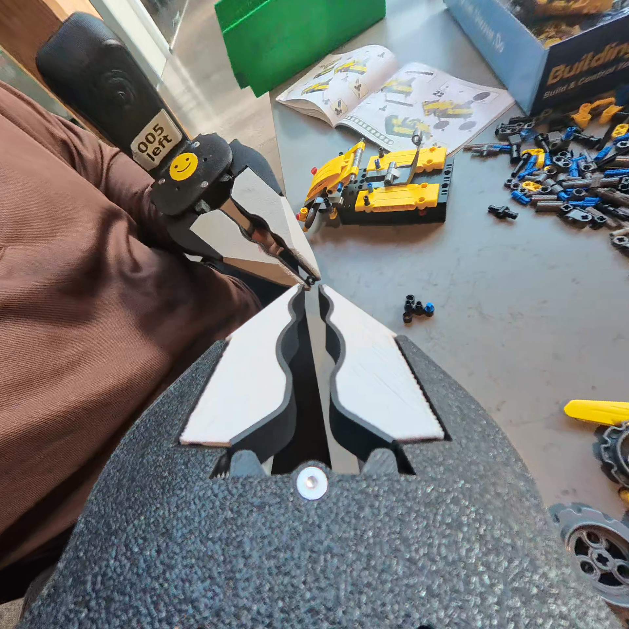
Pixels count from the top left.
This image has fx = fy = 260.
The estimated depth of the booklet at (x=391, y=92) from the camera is 34 cm.
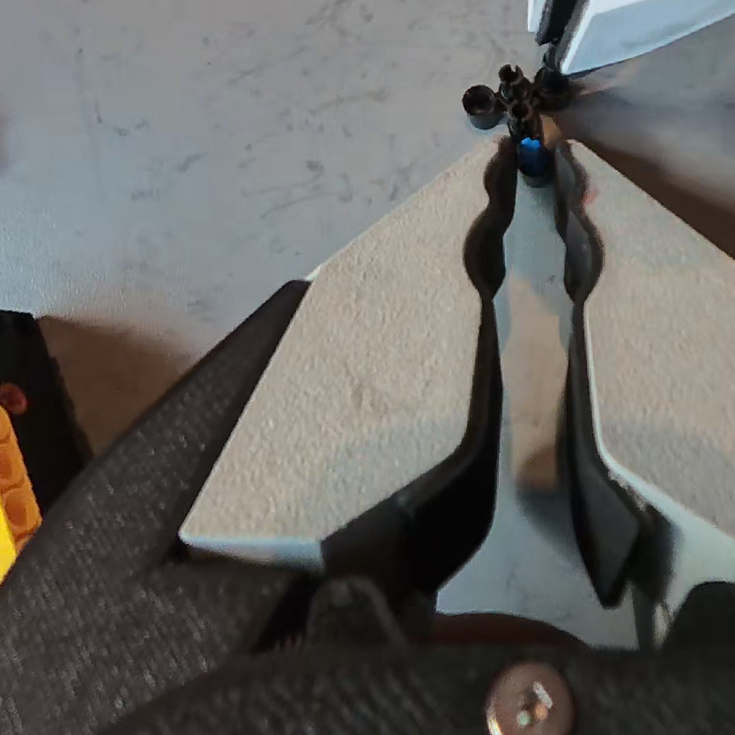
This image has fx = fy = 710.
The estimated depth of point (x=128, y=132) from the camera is 17 cm.
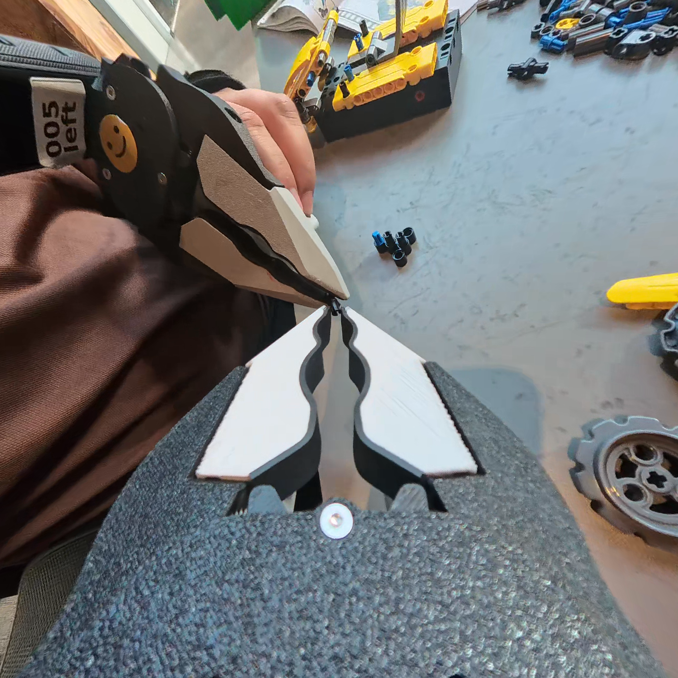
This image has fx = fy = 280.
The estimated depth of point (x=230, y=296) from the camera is 31 cm.
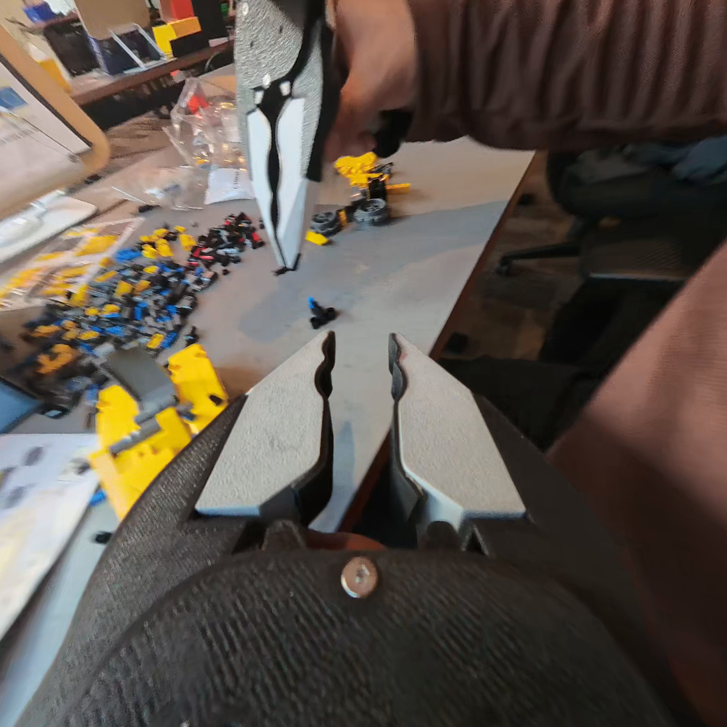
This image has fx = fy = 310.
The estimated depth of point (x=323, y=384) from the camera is 10 cm.
